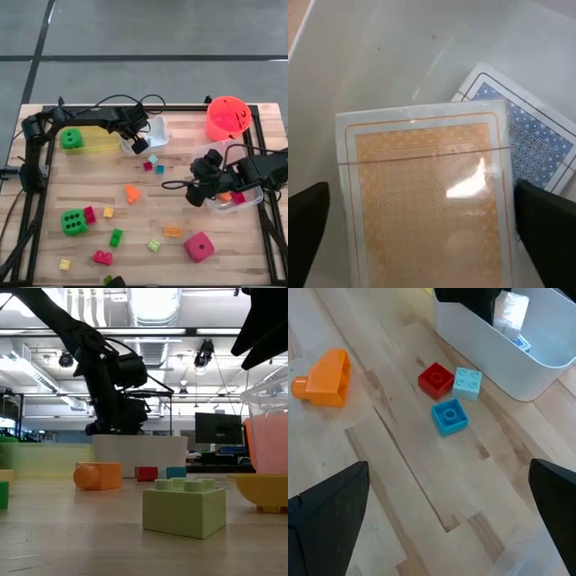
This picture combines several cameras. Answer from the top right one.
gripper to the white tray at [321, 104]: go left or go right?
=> left
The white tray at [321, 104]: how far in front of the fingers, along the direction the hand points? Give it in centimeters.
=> approx. 3.5 centimeters
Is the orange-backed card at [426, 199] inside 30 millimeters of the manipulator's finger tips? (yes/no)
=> yes
